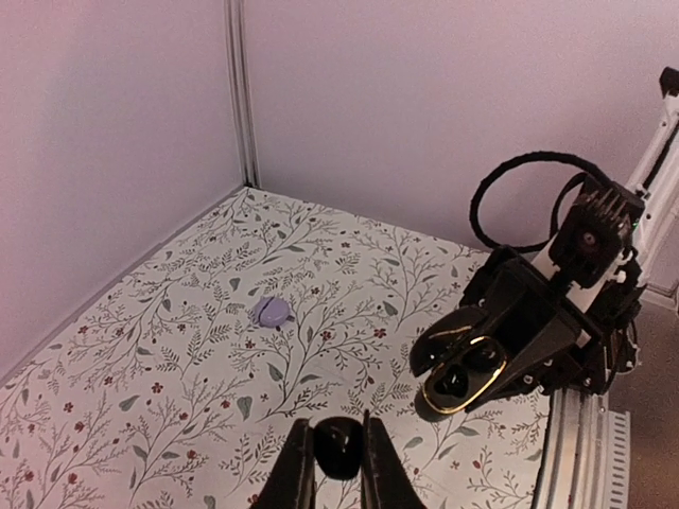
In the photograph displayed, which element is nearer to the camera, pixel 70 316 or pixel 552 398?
pixel 552 398

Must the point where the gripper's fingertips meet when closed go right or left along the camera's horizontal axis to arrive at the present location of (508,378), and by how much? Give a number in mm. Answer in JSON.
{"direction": "right", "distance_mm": 90}

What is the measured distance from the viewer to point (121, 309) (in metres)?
0.521

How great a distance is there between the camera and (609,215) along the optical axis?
0.143 meters

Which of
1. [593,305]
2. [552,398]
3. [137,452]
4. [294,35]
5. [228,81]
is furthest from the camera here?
[228,81]

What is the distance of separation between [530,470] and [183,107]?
813 millimetres

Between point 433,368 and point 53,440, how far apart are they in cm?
48.6

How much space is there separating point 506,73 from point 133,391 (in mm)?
738

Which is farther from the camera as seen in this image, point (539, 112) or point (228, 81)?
point (228, 81)

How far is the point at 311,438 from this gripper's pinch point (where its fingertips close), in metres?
0.013

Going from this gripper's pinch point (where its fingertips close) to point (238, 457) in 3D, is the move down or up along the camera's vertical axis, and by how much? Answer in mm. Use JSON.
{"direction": "down", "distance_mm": 180}

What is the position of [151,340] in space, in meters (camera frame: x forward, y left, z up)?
(0.473, 0.272, -0.133)

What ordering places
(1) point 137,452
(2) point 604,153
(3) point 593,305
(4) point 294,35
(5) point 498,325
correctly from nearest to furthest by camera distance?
(5) point 498,325
(3) point 593,305
(1) point 137,452
(2) point 604,153
(4) point 294,35

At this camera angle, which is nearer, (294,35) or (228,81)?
(294,35)

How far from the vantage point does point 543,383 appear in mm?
213

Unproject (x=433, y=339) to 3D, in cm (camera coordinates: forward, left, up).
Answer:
(15.7, -4.4, -4.1)

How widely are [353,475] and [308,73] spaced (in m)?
0.735

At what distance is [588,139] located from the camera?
49.2cm

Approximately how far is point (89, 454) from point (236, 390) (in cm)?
21.5

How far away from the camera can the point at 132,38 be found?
478 mm

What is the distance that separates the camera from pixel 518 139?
55.7 centimetres

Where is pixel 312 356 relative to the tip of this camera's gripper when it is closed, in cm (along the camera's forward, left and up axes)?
(37.1, 3.2, -8.9)

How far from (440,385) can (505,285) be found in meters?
0.084

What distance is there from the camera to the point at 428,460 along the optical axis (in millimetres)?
346

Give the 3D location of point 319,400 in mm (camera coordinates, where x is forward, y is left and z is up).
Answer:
(412, 20, -182)

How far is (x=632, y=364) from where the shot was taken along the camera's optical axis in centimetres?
41.4

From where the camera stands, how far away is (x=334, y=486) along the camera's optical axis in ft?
0.205
